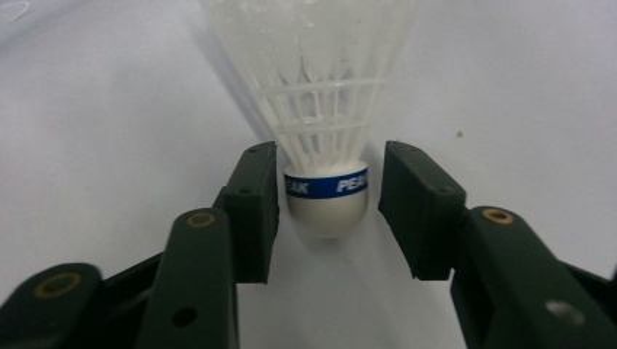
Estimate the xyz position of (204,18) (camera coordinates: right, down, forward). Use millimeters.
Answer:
(-37, -56, 113)

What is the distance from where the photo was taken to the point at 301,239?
11.4cm

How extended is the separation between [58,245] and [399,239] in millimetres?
117

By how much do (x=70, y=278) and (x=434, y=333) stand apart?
0.373 ft

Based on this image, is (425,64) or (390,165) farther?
(425,64)

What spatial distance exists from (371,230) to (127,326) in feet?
0.26

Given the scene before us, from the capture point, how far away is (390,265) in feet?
0.38

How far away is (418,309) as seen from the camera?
115 mm

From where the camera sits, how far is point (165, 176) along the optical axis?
11.3 centimetres

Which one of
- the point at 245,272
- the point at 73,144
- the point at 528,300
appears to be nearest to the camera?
the point at 528,300

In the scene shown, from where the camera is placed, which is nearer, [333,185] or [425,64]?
[333,185]

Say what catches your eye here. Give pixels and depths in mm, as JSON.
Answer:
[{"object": "shuttlecock", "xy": [325, 192], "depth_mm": 85}]

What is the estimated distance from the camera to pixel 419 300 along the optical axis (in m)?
0.12

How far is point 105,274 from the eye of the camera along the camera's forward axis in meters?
0.11

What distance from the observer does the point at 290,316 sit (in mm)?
114

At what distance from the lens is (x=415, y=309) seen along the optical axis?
11.5 cm

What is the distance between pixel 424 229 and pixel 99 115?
0.11 meters

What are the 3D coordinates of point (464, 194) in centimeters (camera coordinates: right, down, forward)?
(3.5, 0.4, 7.1)
